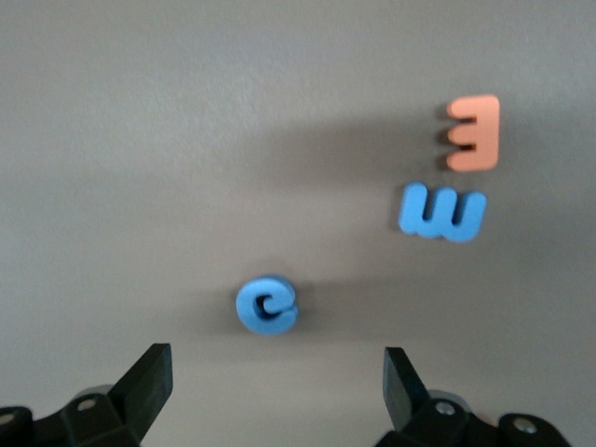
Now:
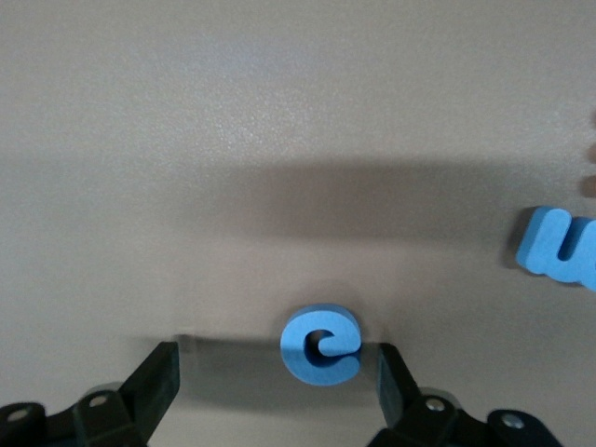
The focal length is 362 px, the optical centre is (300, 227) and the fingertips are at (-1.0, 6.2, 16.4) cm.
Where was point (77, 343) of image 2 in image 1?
[96, 332]
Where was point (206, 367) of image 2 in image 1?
[190, 334]
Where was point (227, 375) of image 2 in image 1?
[207, 337]
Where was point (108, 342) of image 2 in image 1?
[117, 328]
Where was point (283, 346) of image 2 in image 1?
[238, 310]
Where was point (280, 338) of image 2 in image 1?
[236, 304]
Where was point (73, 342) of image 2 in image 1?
[92, 332]
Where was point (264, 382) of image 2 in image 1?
[233, 338]
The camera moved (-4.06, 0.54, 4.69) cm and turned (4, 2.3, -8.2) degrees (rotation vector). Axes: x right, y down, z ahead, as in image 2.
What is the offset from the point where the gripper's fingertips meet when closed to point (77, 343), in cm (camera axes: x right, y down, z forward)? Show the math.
Match in image 1: (96, 332)
Lens distortion: small
Corrected for the turn = (96, 332) rotated by (-4, -2.3, 8.2) degrees = (56, 330)
Shift in x = 56 − 77 = -21 px
Pixels from centre = 56 − 300 = -244 px
Depth = (focal length × move right − pixels from centre × move ahead) / shift = (362 × (-4.06) − (-244) × 4.69) / (-21) = (-1469.72 − (-1144.36)) / (-21) = -325.36 / (-21) = 15.5 cm
Right of the camera = (x − centre x) × depth / focal length = (77 − 300) × 15.5 / 362 = -9.5 cm
Down from the camera = (y − centre y) × depth / focal length = (343 − 227) × 15.5 / 362 = 5.0 cm
Offset = (right, down, depth) − fingertips = (-9.5, 5.0, 15.5) − (-1.0, 6.2, 16.4) = (-8.5, -1.2, -0.9) cm
Between the fingers? no
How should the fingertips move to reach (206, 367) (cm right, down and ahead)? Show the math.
Match in image 1: (190, 334)
Lens distortion: small
Corrected for the turn = (190, 334) rotated by (-4, -2.3, 8.2) degrees = (155, 345)
Shift in x = 155 − 206 = -51 px
Pixels from centre = 155 − 300 = -145 px
Depth = (focal length × move right − pixels from centre × move ahead) / shift = (362 × (-4.06) − (-145) × 4.69) / (-51) = (-1469.72 − (-680.05)) / (-51) = -789.67 / (-51) = 15.5 cm
Right of the camera = (x − centre x) × depth / focal length = (206 − 300) × 15.5 / 362 = -4.0 cm
Down from the camera = (y − centre y) × depth / focal length = (367 − 227) × 15.5 / 362 = 6.0 cm
Offset = (right, down, depth) − fingertips = (-4.0, 6.0, 15.5) − (-1.0, 6.2, 16.4) = (-3.0, -0.2, -0.9) cm
Between the fingers? maybe
